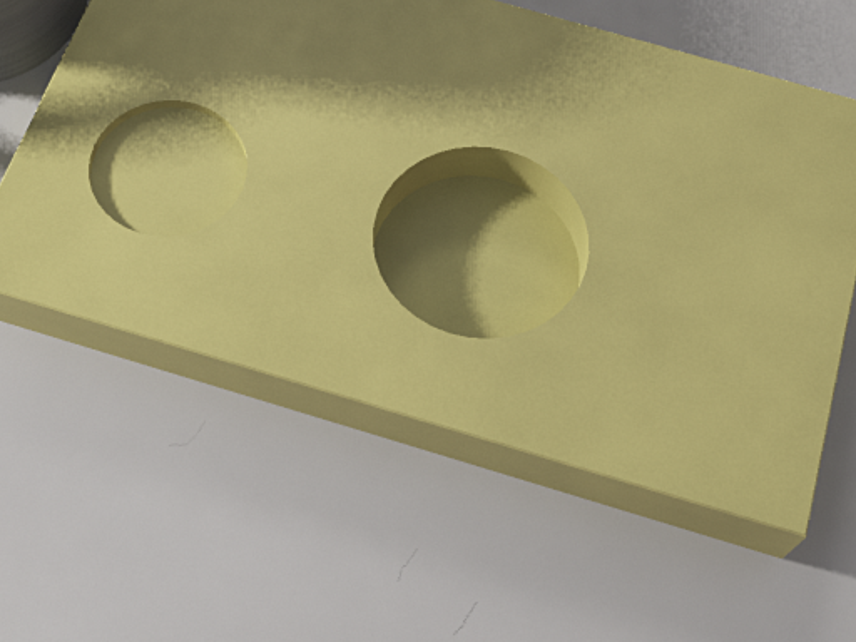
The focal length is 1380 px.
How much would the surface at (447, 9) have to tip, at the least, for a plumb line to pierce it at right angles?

~0°

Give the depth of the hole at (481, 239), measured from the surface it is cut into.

~0.014 metres

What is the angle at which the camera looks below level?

~65°

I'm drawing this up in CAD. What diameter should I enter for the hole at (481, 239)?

~0.054 metres

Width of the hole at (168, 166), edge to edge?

~0.040 metres

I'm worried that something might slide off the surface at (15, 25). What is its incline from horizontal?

~86°

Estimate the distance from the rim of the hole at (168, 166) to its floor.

~0.003 metres

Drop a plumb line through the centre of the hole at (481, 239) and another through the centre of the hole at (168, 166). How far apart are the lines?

~0.081 metres

